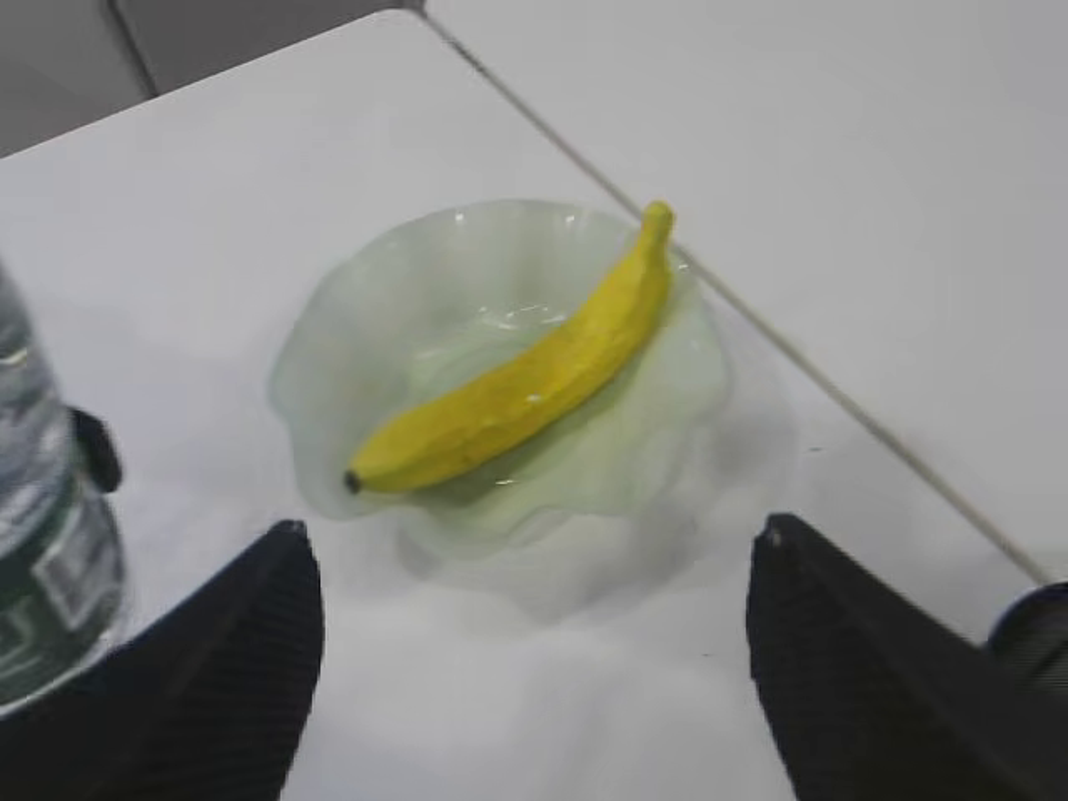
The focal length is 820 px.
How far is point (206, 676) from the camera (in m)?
0.08
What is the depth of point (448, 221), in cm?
47.7
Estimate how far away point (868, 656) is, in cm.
8.3
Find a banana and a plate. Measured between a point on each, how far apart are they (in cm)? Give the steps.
Banana: pixel (526, 377), depth ≈ 42.0 cm
Plate: pixel (334, 336), depth ≈ 44.6 cm
Difference across the image ≈ 10.7 cm
Depth difference = 44.6 - 42.0 = 2.6 cm
Distance = √(difference across the image² + depth difference²) = √(10.7² + 2.6²) = 11.0 cm
